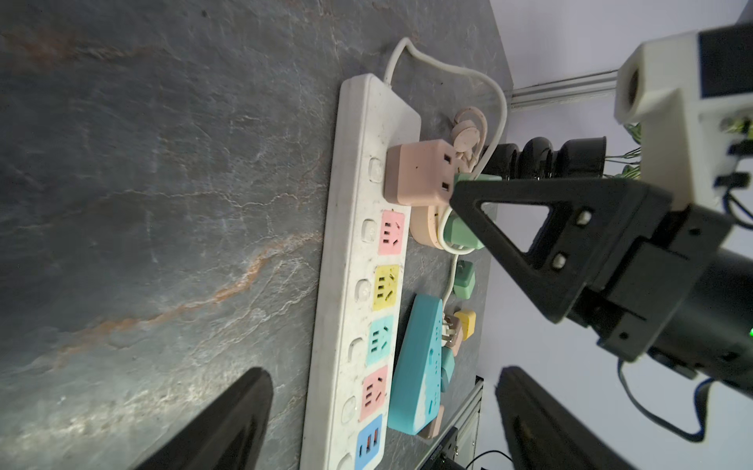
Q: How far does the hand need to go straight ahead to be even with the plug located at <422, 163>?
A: 11.8 centimetres.
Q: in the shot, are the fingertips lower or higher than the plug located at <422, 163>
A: Lower.
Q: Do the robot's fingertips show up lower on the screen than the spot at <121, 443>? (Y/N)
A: N.
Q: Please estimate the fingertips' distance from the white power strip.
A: 9.7 centimetres.
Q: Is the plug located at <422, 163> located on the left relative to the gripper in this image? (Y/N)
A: N.
